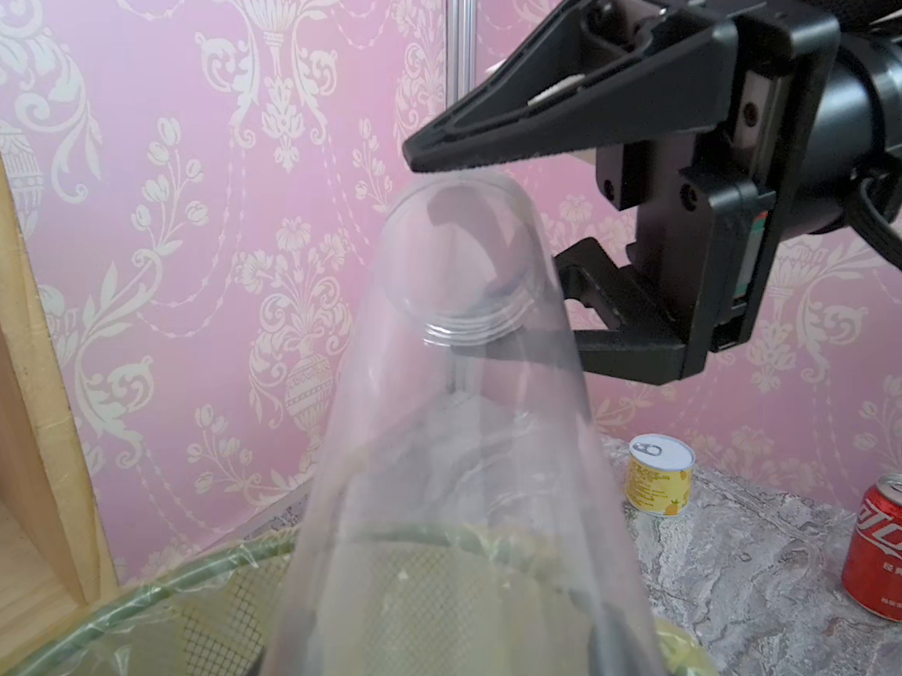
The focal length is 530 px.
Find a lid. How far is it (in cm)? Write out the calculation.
Position in the image: (657, 450)
Endpoints: (632, 452), (693, 452)
Apparent size = 693 - 632 = 61 px
Physical size ~ 7.5 cm
Distance = focal length * physical size / apparent size = 530 * 7.5 / 61 = 65.2 cm
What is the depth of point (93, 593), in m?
0.243
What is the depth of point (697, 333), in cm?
16.7
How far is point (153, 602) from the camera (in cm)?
18.4
